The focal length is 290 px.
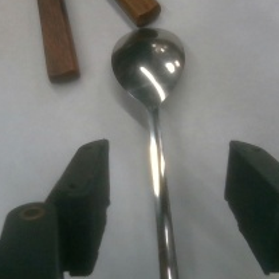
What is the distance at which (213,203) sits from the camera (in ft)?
0.454

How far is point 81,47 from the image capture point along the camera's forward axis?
0.162 m

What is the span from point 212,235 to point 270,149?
5.0cm

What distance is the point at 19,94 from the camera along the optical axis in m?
0.159

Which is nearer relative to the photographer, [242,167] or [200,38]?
[242,167]

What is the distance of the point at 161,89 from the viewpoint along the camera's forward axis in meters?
0.142

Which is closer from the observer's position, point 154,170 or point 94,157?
point 94,157

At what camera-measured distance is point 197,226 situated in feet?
0.448

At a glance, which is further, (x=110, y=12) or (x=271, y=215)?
(x=110, y=12)

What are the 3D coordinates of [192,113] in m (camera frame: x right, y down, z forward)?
(0.027, -0.013, 0.149)

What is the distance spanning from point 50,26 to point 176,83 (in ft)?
0.242

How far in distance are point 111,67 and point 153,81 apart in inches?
1.13

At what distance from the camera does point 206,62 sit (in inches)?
6.06

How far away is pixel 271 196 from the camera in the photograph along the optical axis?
0.070m

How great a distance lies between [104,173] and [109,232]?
0.057m

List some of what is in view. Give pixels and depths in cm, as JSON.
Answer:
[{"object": "shiny steel spoon", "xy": [153, 109], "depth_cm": 14.1}]

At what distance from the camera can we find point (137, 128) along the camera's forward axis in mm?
149

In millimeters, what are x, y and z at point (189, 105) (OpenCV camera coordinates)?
(26, -18, 150)
